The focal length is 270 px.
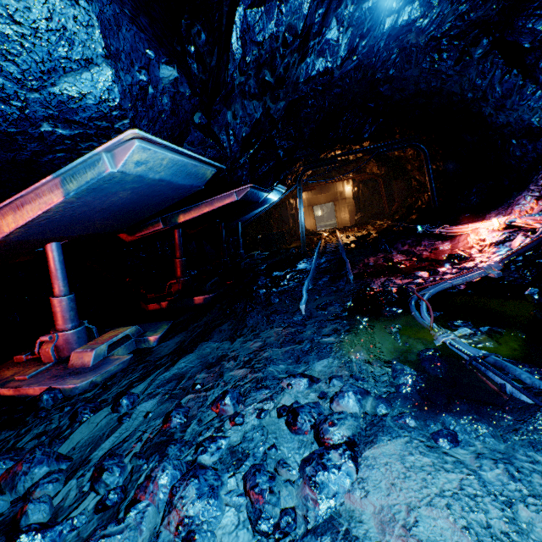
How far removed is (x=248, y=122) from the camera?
13.2ft

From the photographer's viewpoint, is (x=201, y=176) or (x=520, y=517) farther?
(x=201, y=176)

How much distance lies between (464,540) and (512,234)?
194 inches

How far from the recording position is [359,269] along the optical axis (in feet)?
21.1

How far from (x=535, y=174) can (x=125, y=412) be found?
9024 mm

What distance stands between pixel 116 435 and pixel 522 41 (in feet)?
27.9

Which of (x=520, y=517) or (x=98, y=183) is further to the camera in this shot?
(x=98, y=183)

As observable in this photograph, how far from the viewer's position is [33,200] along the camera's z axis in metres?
2.38

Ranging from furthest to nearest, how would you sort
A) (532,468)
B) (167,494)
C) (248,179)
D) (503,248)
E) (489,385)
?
(248,179), (503,248), (489,385), (167,494), (532,468)

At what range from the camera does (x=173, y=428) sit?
2.10 m

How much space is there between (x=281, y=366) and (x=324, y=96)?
6.60 metres

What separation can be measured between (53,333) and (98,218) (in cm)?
169

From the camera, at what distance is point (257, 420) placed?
2049mm

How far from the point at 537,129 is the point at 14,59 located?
8736 millimetres

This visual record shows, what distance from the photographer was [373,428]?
1769 mm

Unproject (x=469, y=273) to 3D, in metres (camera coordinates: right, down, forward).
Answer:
(2.92, 0.03, 3.98)

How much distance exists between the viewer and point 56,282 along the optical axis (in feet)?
11.5

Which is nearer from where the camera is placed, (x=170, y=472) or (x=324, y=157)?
(x=170, y=472)

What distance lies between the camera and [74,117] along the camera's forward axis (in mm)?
1901

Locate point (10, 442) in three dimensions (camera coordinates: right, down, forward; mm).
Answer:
(-2134, 1405, 2221)

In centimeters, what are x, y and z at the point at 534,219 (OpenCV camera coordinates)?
(434, -84, 446)

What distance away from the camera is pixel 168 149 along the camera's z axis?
2.52 meters

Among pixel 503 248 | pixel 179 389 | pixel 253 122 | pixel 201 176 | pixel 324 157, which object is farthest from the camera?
pixel 324 157
